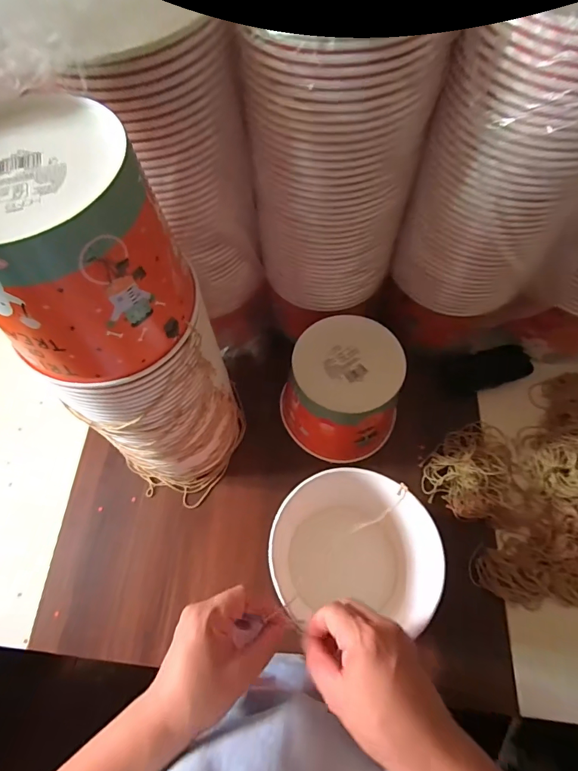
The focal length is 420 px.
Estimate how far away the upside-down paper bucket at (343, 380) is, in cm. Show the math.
Opposite edges: (343, 314), (342, 464)
Real size: about 19.3 cm
Apparent size = sqrt((343 - 342)^2 + (464 - 314)^2) = 150 px
Distance = focal length * real size / apparent size = 420 * 19.3 / 150 = 54.0 cm
